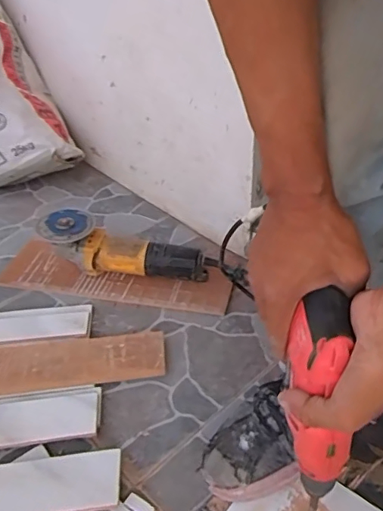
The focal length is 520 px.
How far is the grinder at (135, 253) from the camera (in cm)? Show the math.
Opposite edges: (38, 224), (207, 279)
True size: about 30.3 cm
Size in the image = sqrt((207 - 38)^2 + (279 - 224)^2) = 178 px
Depth = focal length * true size / size in the image = 520 * 30.3 / 178 = 88.5 cm
